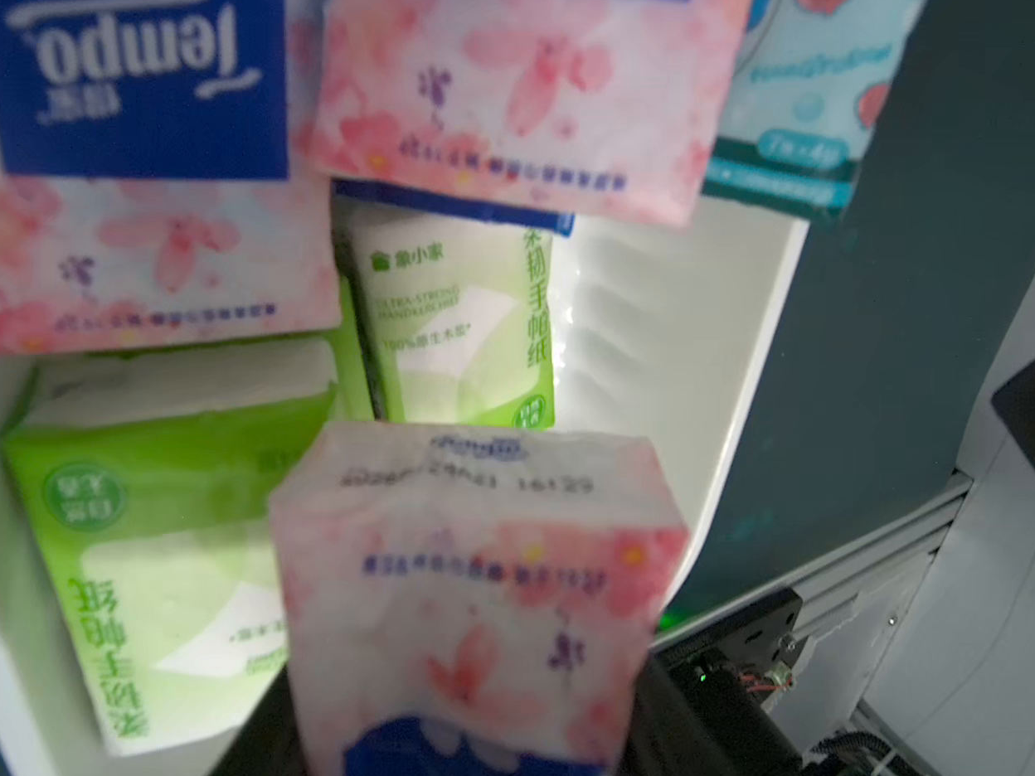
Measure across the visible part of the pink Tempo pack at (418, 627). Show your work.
Physical size ≈ 4.0 cm
Opposite edges: (289, 627), (653, 627)
Apparent size = 653 - 289 = 364 px
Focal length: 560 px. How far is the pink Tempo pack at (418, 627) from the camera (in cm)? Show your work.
Depth = focal length · physical size / apparent size = 560 · 4.0 / 364 = 6.2 cm
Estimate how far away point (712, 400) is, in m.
0.148
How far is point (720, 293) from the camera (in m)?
0.140
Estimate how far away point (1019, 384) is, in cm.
13.8
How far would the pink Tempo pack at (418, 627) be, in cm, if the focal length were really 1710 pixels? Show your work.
Depth = focal length · physical size / apparent size = 1710 · 4.0 / 364 = 18.8 cm
